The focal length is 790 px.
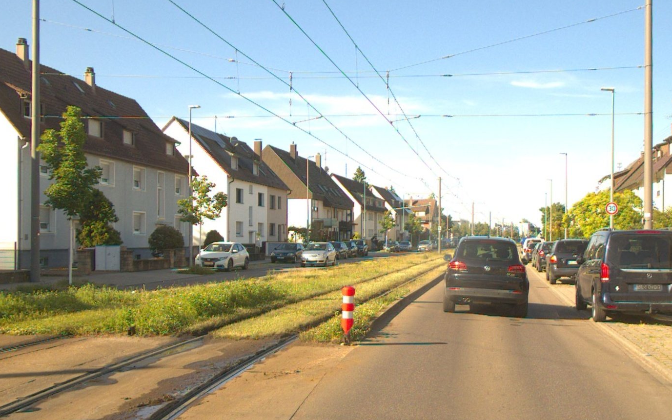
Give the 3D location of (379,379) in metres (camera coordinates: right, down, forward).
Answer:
(0.49, 1.80, 8.72)

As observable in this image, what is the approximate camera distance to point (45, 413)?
6792mm

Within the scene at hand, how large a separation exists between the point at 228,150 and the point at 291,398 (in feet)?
234

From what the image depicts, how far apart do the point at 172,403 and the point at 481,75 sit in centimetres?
2326

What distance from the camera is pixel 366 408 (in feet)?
23.7

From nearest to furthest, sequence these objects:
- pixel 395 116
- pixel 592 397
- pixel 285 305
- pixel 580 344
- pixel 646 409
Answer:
pixel 646 409 < pixel 592 397 < pixel 580 344 < pixel 285 305 < pixel 395 116

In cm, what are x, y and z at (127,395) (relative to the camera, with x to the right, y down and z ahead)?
(-202, 171, 762)

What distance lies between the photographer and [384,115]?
94.9 feet

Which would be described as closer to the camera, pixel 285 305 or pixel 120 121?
pixel 285 305

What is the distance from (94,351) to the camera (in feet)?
34.8

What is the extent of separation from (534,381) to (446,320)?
677cm

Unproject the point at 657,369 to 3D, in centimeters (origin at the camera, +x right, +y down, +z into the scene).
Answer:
(425, 200, 1026)

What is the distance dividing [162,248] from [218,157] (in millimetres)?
23553

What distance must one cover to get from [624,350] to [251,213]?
64.4 meters

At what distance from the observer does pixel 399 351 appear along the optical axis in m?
11.1

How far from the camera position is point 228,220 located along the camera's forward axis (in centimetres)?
6875

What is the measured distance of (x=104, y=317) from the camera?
560 inches

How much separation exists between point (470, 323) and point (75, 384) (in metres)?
8.79

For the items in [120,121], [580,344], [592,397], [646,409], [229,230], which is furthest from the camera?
[229,230]

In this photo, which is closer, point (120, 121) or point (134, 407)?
point (134, 407)

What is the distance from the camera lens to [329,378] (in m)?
8.77

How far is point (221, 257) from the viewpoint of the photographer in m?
40.1

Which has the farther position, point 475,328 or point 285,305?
point 285,305
